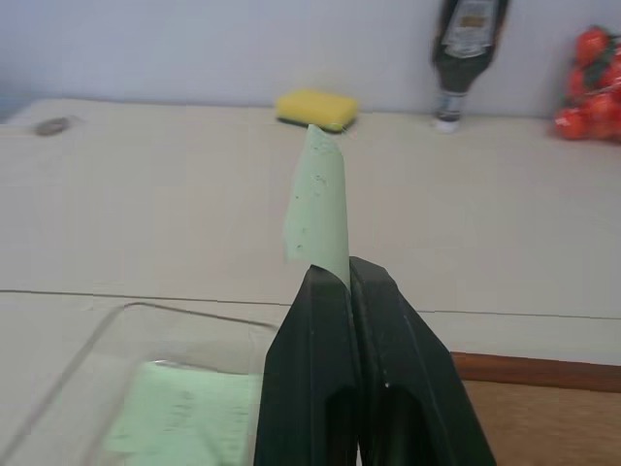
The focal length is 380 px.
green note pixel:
<317, 208>
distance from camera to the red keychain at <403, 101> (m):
Not in the image.
